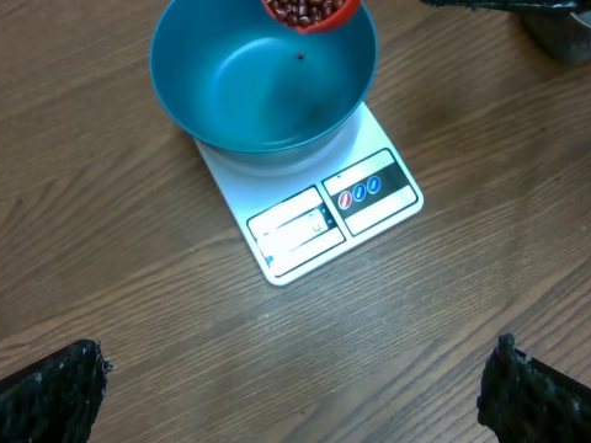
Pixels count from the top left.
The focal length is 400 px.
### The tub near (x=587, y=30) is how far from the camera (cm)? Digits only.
33.5

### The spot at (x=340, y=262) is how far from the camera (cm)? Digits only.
34.9

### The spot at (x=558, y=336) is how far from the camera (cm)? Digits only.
32.5

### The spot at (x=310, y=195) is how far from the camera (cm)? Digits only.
34.5

